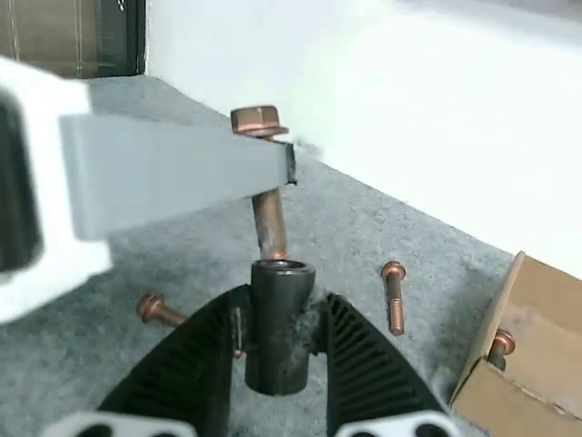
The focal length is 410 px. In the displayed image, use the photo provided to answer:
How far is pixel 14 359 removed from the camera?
22.3cm

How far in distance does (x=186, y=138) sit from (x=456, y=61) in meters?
0.420

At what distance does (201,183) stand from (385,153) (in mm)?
444

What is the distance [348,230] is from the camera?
41.7 cm

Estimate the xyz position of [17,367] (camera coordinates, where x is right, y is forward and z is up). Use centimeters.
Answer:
(-15.2, 21.9, -8.0)

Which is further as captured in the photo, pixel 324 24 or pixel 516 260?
pixel 324 24

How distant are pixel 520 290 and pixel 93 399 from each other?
1.093ft

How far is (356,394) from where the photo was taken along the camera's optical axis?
8.7 cm

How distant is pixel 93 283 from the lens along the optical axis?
28.2 cm

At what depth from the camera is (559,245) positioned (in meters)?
0.421

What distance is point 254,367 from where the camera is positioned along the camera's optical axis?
10.9 cm

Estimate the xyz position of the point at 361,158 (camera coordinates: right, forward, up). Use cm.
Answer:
(7.8, 52.7, 7.7)

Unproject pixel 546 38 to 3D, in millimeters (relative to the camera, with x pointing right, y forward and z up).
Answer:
(226, 377, 166)

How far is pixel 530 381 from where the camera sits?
29.0 centimetres

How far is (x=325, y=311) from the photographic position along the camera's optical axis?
0.111 metres

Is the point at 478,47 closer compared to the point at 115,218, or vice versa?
the point at 115,218

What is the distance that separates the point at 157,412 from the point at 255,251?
278mm

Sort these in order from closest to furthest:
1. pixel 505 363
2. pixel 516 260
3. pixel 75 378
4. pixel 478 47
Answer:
1. pixel 75 378
2. pixel 505 363
3. pixel 516 260
4. pixel 478 47

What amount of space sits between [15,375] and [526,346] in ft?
1.126

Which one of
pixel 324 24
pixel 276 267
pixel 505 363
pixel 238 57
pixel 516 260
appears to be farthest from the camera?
pixel 238 57

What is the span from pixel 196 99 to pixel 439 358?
555mm

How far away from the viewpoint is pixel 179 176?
0.078 metres
